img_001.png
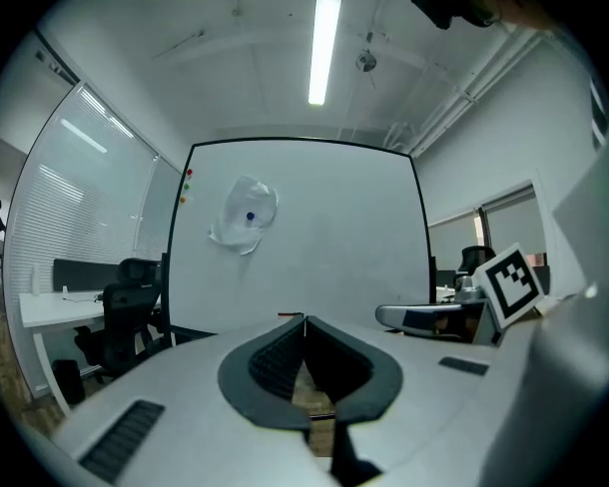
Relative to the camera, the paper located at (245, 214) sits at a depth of 566 mm.
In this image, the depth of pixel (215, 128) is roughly 2263 mm.
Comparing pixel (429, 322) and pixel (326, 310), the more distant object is pixel (326, 310).
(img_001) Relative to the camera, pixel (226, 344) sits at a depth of 61 mm.
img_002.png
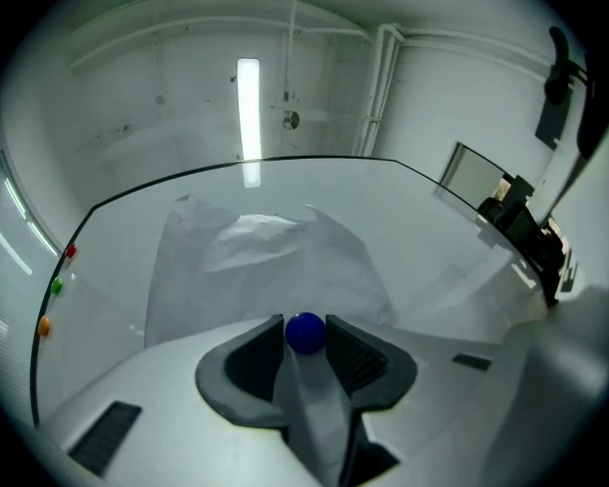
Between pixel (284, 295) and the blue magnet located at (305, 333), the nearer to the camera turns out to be the blue magnet located at (305, 333).
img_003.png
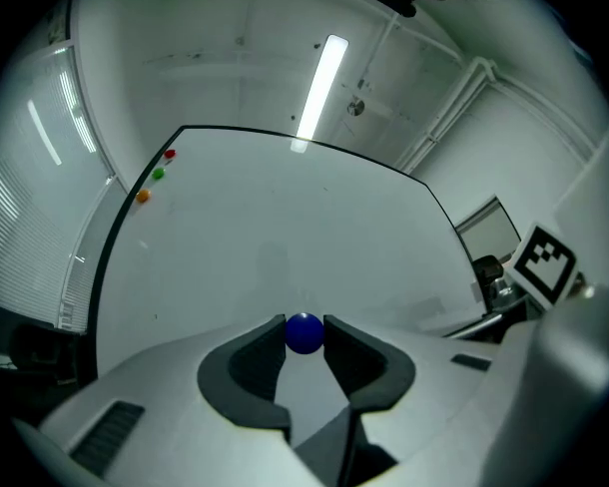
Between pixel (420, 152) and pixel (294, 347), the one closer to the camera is pixel (294, 347).
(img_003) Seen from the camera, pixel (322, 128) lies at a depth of 1863 mm.
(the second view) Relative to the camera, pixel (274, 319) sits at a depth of 94 mm.
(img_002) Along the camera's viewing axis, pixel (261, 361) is 68 mm out.
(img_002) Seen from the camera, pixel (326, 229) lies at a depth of 179 mm.
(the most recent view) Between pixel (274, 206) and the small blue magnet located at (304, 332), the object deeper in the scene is pixel (274, 206).
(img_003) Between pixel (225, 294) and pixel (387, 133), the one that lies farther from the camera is pixel (387, 133).
